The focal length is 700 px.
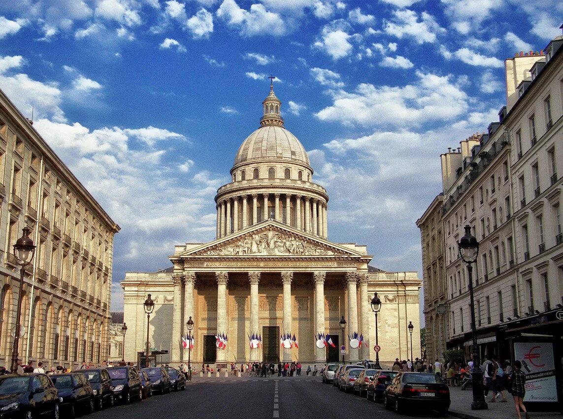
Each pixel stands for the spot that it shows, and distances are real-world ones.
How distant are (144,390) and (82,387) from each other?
30.0ft

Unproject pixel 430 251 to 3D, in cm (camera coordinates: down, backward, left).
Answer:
(412, -6856, -1465)

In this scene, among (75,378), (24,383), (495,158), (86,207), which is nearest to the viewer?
(24,383)

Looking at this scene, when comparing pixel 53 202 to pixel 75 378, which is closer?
pixel 75 378

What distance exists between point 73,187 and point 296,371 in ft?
117

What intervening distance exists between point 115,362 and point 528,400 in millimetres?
54823

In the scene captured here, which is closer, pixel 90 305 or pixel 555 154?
pixel 555 154

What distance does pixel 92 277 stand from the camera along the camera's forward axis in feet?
196

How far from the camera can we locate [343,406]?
2652cm

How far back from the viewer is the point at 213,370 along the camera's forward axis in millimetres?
78812

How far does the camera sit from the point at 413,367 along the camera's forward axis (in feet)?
205

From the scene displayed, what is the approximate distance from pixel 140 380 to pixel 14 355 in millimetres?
8114

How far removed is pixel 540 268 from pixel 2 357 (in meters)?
29.3

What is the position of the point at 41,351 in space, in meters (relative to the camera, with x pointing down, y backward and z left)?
(8.97, -44.19, 15.25)

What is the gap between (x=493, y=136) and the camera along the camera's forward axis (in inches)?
1834

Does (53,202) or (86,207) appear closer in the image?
(53,202)

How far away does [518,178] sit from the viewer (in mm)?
40875

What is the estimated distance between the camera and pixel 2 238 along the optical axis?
1454 inches

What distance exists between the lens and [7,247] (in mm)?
38000

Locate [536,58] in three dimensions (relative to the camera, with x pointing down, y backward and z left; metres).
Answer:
(-9.77, -45.28, -16.56)

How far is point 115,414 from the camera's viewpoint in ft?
77.3

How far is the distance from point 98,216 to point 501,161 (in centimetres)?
3516

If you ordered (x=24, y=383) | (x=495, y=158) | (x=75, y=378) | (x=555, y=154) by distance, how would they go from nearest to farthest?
(x=24, y=383) < (x=75, y=378) < (x=555, y=154) < (x=495, y=158)
